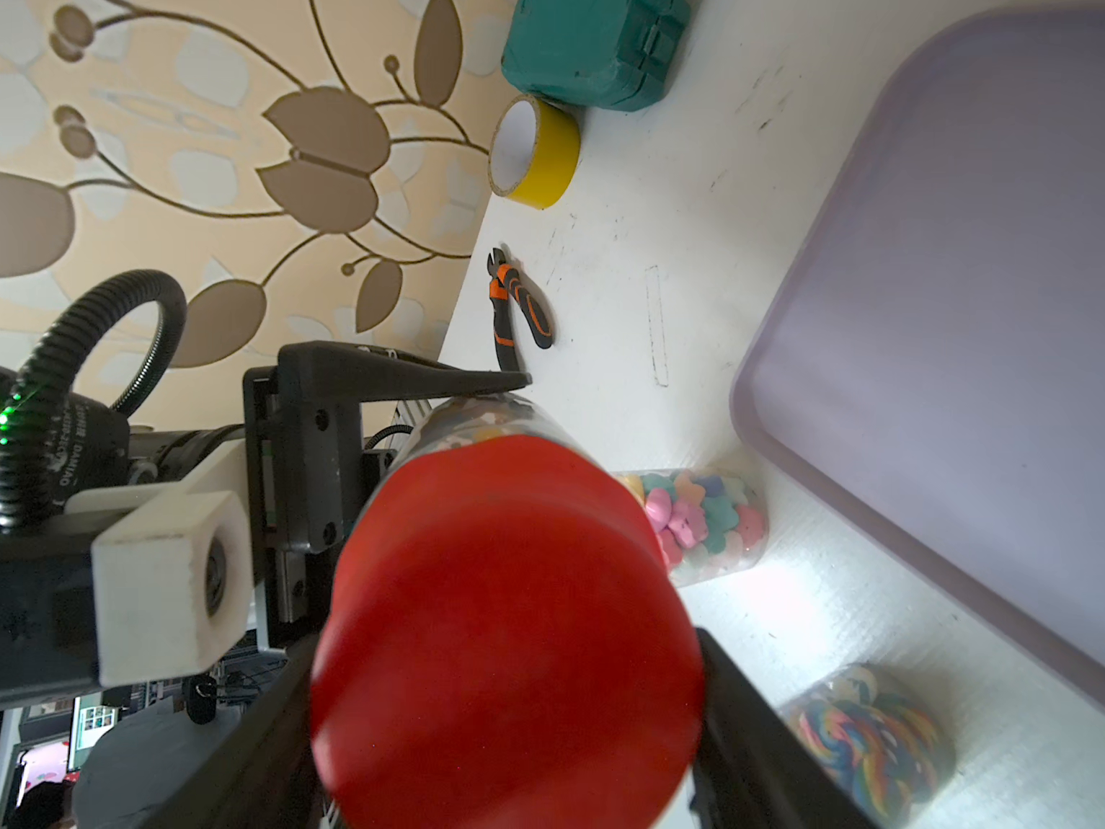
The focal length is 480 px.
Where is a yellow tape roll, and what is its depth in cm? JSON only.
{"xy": [535, 151], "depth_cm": 43.6}
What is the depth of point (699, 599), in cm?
32.8
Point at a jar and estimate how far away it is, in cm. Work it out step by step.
Position in the image: (703, 509)
Opposite edges: (677, 469), (732, 572)
Size in pixels = sqrt((732 - 677)**2 + (572 - 469)**2) = 117 px
Physical size ~ 6.4 cm
Depth = focal length * physical size / size in pixels = 480 * 6.4 / 117 = 26.3 cm
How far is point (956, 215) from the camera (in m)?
0.223
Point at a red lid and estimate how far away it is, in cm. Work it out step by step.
Position in the image: (510, 686)
Opposite edges: (324, 632), (693, 632)
Size in pixels = 693 - 324 = 369 px
Physical size ~ 5.7 cm
Depth = focal length * physical size / size in pixels = 480 * 5.7 / 369 = 7.4 cm
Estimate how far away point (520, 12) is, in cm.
45.4
